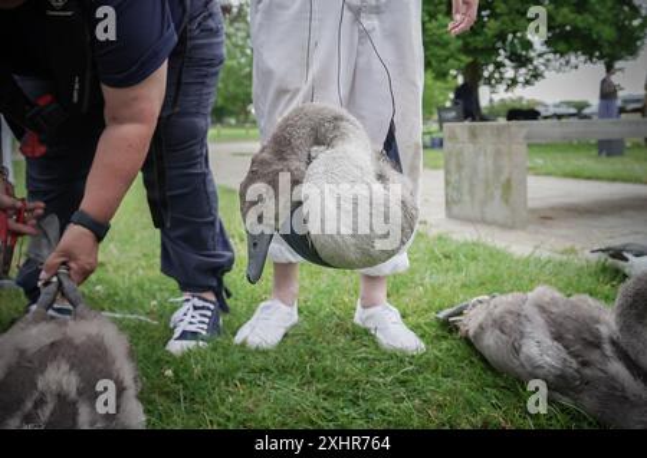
How much distance separates the camera from the wristwatch at [91, 224], in feet?
It's 7.2 ft away.
How far off is the white sneaker at [388, 329] from whoever took this picture, in feet?
8.6 ft or so.
For this image, determine the depth of the spot at pixel [368, 216]. [feet]
Looks like 6.3 ft.
From the camera, how far is the spot at pixel [347, 124], in feet?
It's about 6.6 ft away.
